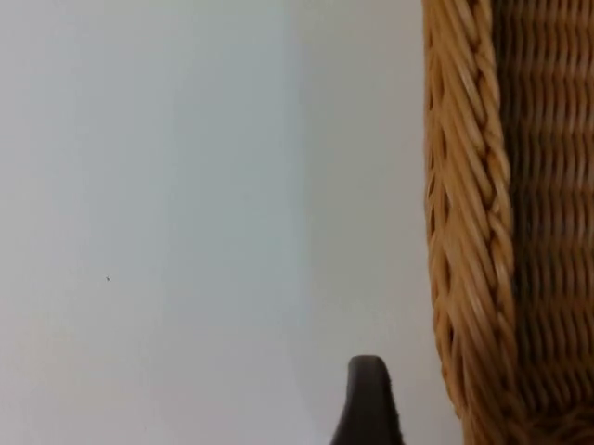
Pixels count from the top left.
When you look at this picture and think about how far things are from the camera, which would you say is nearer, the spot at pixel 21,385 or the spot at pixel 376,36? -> spot at pixel 21,385
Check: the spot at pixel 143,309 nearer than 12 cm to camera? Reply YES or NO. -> NO
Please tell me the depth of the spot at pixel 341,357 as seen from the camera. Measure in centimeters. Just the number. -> 20
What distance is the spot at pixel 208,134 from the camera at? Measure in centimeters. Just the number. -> 20
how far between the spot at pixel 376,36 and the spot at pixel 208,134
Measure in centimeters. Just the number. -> 8
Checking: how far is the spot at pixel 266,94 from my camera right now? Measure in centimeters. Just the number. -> 21
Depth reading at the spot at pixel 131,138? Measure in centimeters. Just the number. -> 19
